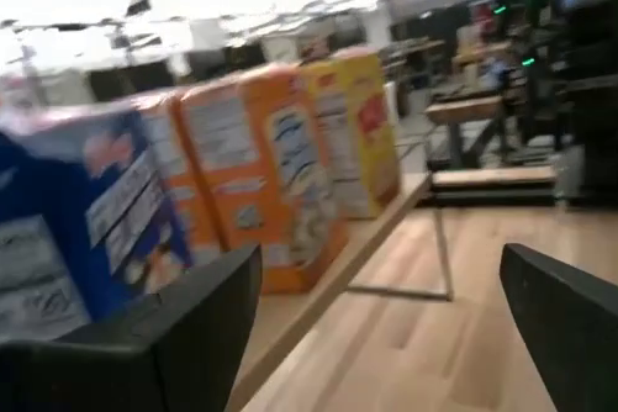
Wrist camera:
If the gripper is at the image centre, which way, left or right, must it move in the image to reach the foremost blue box seen at <69, 244>?
Left.
If the image were rotated by two quarter turns, would the foremost blue box seen at <69, 244> sit on the left or right?
Right.
